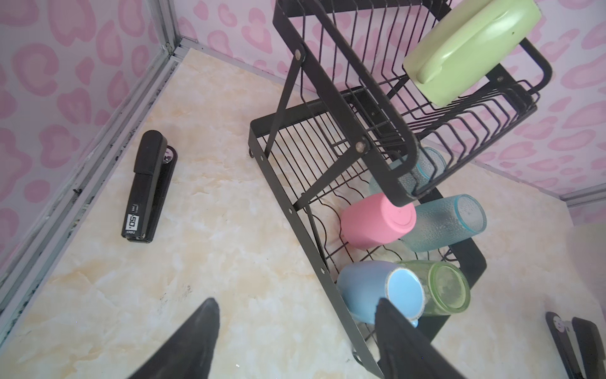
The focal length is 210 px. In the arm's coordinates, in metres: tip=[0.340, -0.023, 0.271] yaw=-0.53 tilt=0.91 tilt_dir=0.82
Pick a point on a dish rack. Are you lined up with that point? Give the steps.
Dish rack: pixel (394, 120)
Spot straight below the gripper: (246, 297)
Gap right in the image ≈ 0.065 m
Gap up in the image ≈ 0.102 m
Image right, in the arm's axes = (cos(yaw), sin(yaw)) = (cos(-0.53), sin(-0.53)) = (0.863, -0.506)
Image up, in the arm's axes = (-sin(yaw), cos(yaw)) = (0.506, 0.863)
Move = gap right × image right + gap up × image up = 0.065 × (0.863, -0.506) + 0.102 × (0.506, 0.863) = (0.108, 0.055) m
Goal = tip + move = (0.340, -0.023) + (0.108, 0.055) = (0.448, 0.032) m
Length of the move = √(0.108² + 0.055²) = 0.121 m
Lined up (within 0.02 m)? 0.121 ≥ 0.02, so no
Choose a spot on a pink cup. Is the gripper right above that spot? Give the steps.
Pink cup: pixel (375, 223)
Spot straight below the gripper: (246, 297)
Gap right in the image ≈ 0.165 m
Gap up in the image ≈ 0.088 m
Image right, in the arm's axes = (cos(yaw), sin(yaw)) = (cos(-0.53), sin(-0.53)) = (0.863, -0.506)
Image up, in the arm's axes = (-sin(yaw), cos(yaw)) = (0.506, 0.863)
Move = gap right × image right + gap up × image up = 0.165 × (0.863, -0.506) + 0.088 × (0.506, 0.863) = (0.187, -0.008) m
Goal = tip + move = (0.340, -0.023) + (0.187, -0.008) = (0.527, -0.031) m
Length of the move = √(0.187² + (-0.008)²) = 0.187 m
Lined up (within 0.02 m)? 0.187 ≥ 0.02, so no
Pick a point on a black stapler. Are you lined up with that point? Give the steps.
Black stapler: pixel (156, 155)
Spot straight below the gripper: (246, 297)
Gap right in the image ≈ -0.146 m
Gap up in the image ≈ 0.175 m
Image right, in the arm's axes = (cos(yaw), sin(yaw)) = (cos(-0.53), sin(-0.53)) = (0.863, -0.506)
Image up, in the arm's axes = (-sin(yaw), cos(yaw)) = (0.506, 0.863)
Move = gap right × image right + gap up × image up = -0.146 × (0.863, -0.506) + 0.175 × (0.506, 0.863) = (-0.037, 0.225) m
Goal = tip + move = (0.340, -0.023) + (-0.037, 0.225) = (0.303, 0.202) m
Length of the move = √((-0.037)² + 0.225²) = 0.228 m
Lined up (within 0.02 m)? 0.228 ≥ 0.02, so no
